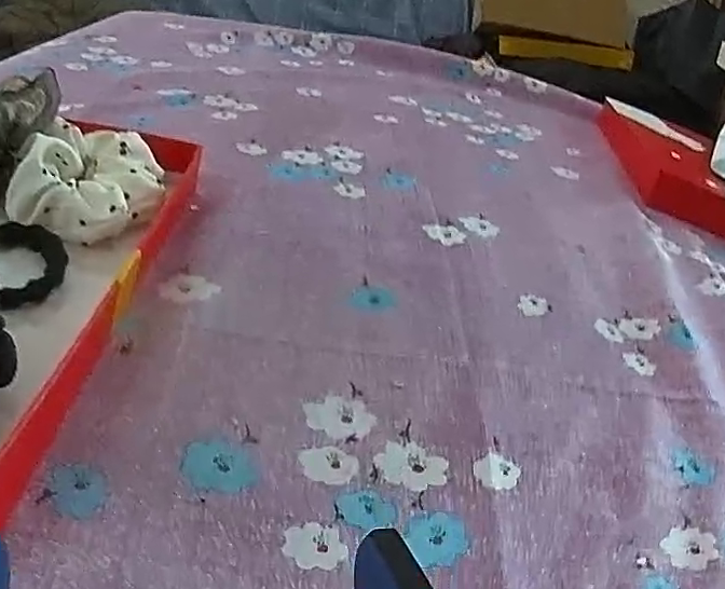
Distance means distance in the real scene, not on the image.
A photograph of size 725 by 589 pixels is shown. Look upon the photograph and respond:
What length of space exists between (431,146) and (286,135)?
0.121 metres

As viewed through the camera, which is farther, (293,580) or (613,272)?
(613,272)

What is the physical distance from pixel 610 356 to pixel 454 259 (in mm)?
102

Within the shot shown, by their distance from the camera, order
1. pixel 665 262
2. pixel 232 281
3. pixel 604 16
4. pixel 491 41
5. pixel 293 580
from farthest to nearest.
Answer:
1. pixel 491 41
2. pixel 604 16
3. pixel 665 262
4. pixel 232 281
5. pixel 293 580

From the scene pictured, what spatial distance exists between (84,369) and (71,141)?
0.150m

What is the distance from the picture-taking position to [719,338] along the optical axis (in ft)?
1.238

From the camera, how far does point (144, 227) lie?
1.037 feet

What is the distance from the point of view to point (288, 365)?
0.264 m

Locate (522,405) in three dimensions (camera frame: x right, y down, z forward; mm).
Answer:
(71, 45, 279)

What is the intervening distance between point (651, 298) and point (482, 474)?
220mm

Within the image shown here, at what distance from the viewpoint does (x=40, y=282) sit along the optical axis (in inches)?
9.83

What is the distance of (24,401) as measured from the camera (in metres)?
0.206

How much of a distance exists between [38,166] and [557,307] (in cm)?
27.5

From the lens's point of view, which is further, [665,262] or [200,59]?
[200,59]

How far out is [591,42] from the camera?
4.365ft

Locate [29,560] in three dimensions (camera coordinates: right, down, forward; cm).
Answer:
(-9.3, 7.7, 16.1)

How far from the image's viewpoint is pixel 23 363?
8.70 inches

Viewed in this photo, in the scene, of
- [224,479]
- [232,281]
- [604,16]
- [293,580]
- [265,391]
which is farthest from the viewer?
[604,16]

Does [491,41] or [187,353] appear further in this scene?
[491,41]

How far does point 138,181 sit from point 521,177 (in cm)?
31.3

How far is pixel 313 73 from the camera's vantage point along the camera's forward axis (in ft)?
2.073

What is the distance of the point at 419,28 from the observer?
1607mm

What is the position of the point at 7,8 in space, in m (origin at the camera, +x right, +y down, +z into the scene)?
(-0.958, -0.865, 1.586)
